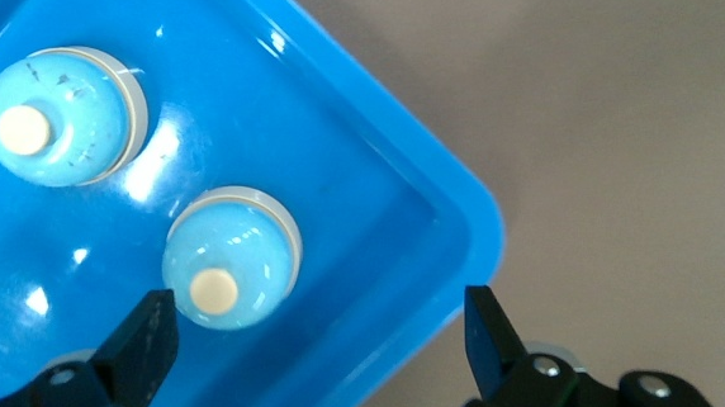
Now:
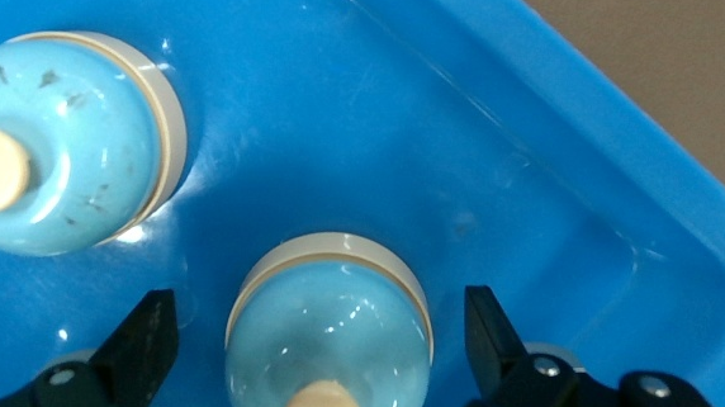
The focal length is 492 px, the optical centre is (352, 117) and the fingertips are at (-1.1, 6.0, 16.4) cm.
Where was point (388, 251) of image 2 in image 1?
[281, 205]
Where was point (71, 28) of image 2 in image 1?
[76, 45]
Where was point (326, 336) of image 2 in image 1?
[227, 245]
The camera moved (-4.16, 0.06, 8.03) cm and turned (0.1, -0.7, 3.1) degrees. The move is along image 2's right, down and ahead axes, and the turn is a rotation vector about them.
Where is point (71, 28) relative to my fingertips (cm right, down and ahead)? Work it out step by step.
Same point in image 1: (76, 45)
Lens distortion: small
Without the rotation = (76, 45) rotated by (-0.1, 0.7, -3.1) degrees = (80, 61)
Shift in y = 61 − 28 = 33 px
Pixels from centre = 61 − 117 = -56 px
Depth = (focal length × move down − pixels from centre × move ahead) ÷ shift = (492 × 0.06 − (-56) × 8.03) ÷ 33 = (29.52 − (-449.68)) ÷ 33 = 479.2 ÷ 33 = 14.5 cm
Right of the camera = (x − centre x) × depth ÷ focal length = (71 − 352) × 14.5 ÷ 492 = -8.3 cm
Down from the camera = (y − centre y) × depth ÷ focal length = (28 − 117) × 14.5 ÷ 492 = -2.6 cm
Offset = (right, down, depth) − fingertips = (-8.3, -2.6, 14.5) − (-1.1, 6.0, 16.4) = (-7.2, -8.6, -1.9) cm
If I closed now, would that point be between the fingertips? no
